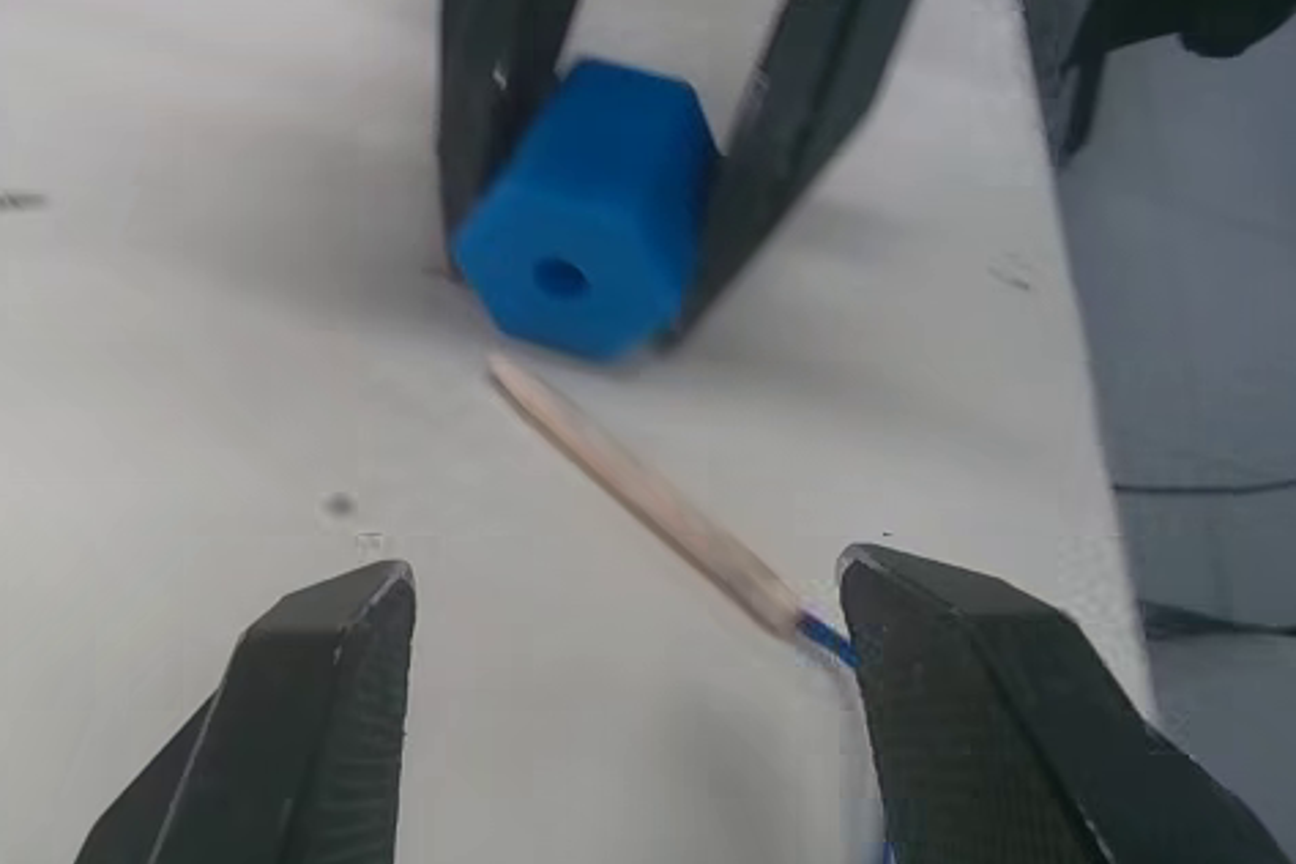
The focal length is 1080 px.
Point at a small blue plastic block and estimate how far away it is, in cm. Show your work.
Location: (578, 244)
Opposite edges: (546, 346), (631, 69)
Size in pixels = √((631 − 546)² + (346 − 69)²) = 290 px
True size ≈ 4.0 cm
Distance from the camera = focal length × true size / size in pixels = 1080 × 4.0 / 290 = 14.9 cm
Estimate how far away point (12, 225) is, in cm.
16.2
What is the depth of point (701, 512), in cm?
14.6
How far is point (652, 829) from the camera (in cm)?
11.9
